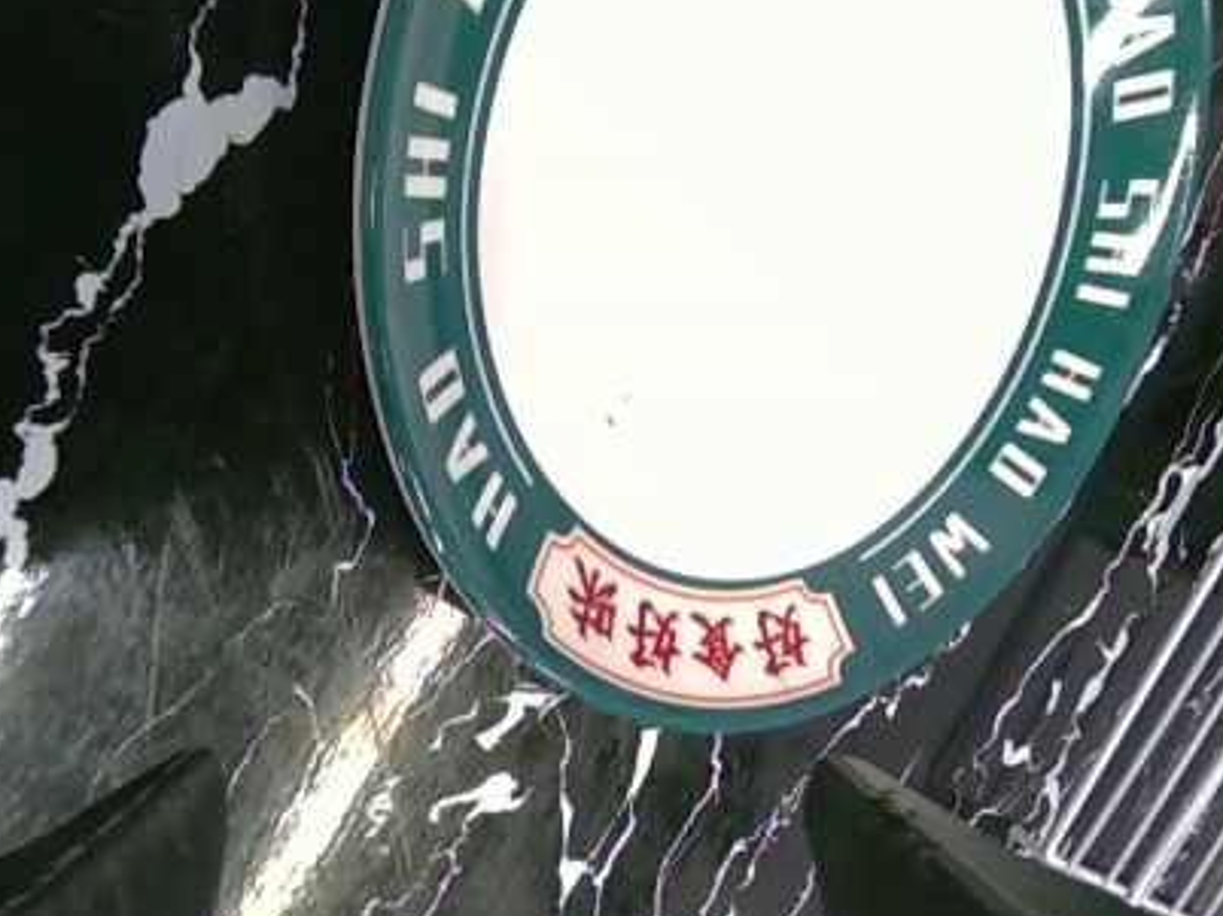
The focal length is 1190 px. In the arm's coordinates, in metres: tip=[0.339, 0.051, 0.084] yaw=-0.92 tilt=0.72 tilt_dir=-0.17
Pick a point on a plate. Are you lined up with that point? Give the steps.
Plate: pixel (774, 214)
Going straight down, the gripper lands at: (297, 596)
Offset right in the picture ≈ 0.096 m
Offset up in the picture ≈ 0.062 m
Picture right, in the arm's axes = (cos(yaw), sin(yaw)) = (cos(-0.92), sin(-0.92)) = (0.606, -0.796)
Picture up, in the arm's axes = (-sin(yaw), cos(yaw)) = (0.796, 0.606)
Move = offset right × picture right + offset up × picture up = 0.096 × (0.606, -0.796) + 0.062 × (0.796, 0.606) = (0.108, -0.039) m
New position = tip + move = (0.339, 0.051) + (0.108, -0.039) = (0.447, 0.012) m
Distance to move = √(0.108² + (-0.039)²) = 0.115 m
Lined up (within 0.02 m)? 0.115 ≥ 0.02, so no
